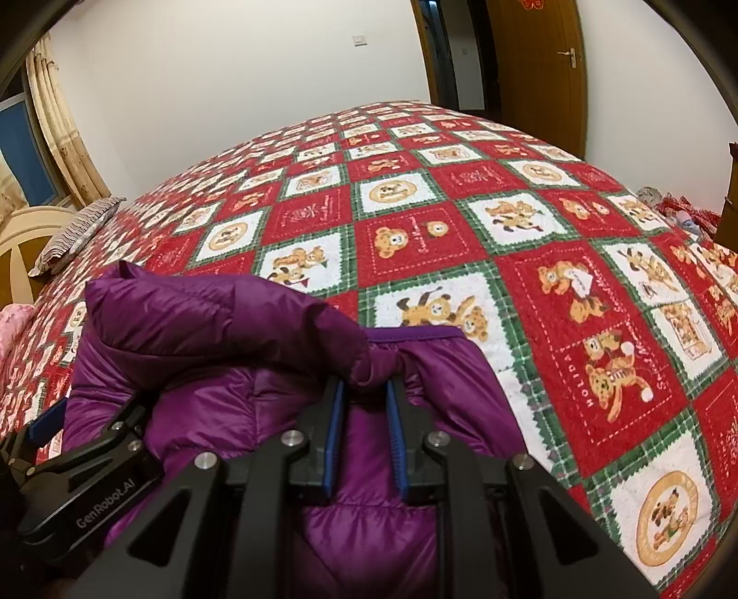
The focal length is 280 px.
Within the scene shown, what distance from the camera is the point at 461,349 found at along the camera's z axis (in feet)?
0.402

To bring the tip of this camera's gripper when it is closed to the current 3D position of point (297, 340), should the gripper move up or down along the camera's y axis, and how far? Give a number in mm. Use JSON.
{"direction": "up", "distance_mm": 27}

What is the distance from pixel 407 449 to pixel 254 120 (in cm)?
180.7

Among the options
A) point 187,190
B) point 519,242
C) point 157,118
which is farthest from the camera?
point 157,118

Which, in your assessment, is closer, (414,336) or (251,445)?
(251,445)

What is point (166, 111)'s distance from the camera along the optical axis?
40.46 inches

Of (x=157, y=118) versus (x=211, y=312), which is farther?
(x=157, y=118)

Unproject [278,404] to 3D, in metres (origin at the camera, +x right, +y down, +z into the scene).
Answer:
(-0.034, 0.037, 0.110)

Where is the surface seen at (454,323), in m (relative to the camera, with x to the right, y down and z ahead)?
(0.051, 0.004, 0.148)

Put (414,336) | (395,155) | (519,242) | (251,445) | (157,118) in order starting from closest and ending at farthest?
(251,445)
(414,336)
(519,242)
(395,155)
(157,118)

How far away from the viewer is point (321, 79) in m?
1.249

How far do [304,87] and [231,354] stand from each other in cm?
180.6

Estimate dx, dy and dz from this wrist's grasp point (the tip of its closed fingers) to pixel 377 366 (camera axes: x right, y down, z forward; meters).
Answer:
(0.006, -0.016, -0.018)

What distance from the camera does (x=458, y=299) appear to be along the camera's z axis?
0.158m

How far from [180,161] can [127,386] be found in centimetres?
176.0

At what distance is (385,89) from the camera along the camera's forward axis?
139.2 cm

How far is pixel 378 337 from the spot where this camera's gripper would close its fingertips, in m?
0.027

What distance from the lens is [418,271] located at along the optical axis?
0.598 feet

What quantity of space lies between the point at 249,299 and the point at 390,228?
14.9cm

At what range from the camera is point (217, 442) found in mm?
98

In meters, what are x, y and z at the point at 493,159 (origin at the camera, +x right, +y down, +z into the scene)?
(0.170, -0.198, 0.290)

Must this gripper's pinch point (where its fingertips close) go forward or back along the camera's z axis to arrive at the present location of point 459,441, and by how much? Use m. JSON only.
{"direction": "back", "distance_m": 0.055}

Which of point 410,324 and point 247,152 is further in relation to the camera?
point 247,152

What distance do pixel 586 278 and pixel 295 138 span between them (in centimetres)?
70.9

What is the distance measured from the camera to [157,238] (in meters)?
0.366

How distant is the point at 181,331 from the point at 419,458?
0.103m

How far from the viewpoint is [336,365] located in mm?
111
